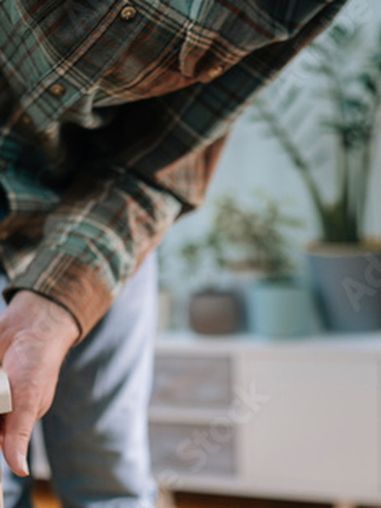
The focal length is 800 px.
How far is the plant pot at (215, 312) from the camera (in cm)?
216.4
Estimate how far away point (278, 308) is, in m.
2.070
